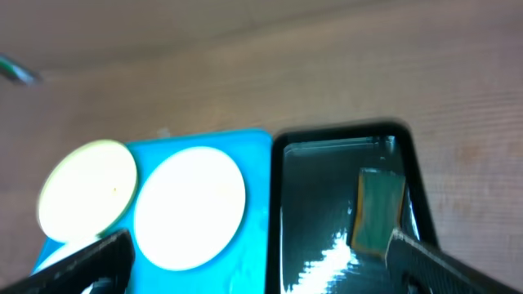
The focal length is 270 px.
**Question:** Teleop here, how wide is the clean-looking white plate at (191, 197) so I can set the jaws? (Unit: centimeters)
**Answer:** 18.6

